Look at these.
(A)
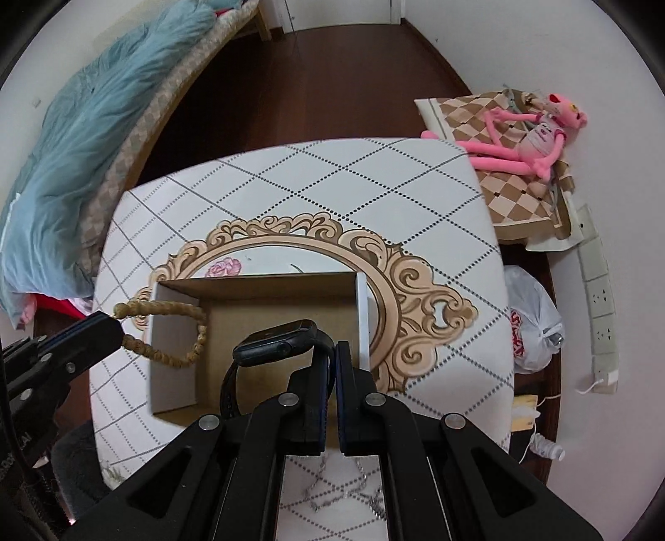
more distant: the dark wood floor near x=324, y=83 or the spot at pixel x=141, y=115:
the dark wood floor near x=324, y=83
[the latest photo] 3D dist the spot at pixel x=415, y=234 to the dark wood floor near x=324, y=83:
1.200 metres
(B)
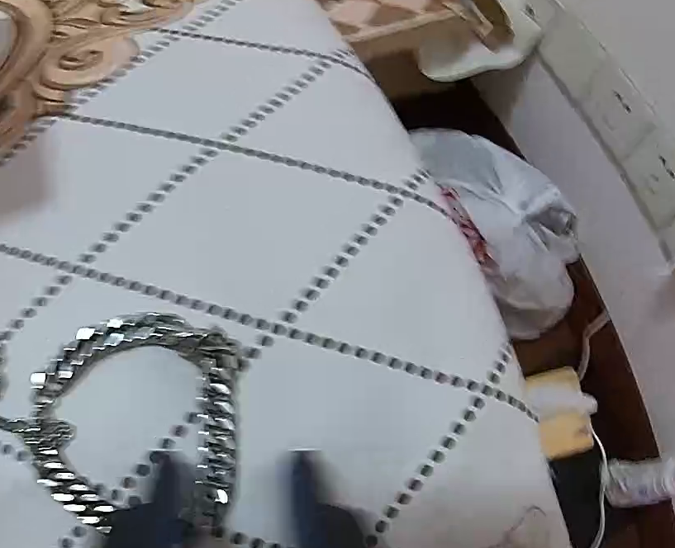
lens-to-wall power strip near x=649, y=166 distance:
0.498 metres
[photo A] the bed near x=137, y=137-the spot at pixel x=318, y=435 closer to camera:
the spot at pixel x=318, y=435
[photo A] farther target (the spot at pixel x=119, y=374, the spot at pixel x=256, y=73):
the spot at pixel x=256, y=73
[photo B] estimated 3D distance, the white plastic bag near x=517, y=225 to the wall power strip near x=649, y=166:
0.187 metres
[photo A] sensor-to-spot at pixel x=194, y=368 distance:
0.234 metres
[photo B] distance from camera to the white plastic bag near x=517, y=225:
0.525 metres
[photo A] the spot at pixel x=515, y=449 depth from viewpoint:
0.472 metres
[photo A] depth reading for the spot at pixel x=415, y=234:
0.247 metres
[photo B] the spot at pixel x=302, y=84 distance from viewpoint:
0.188 metres
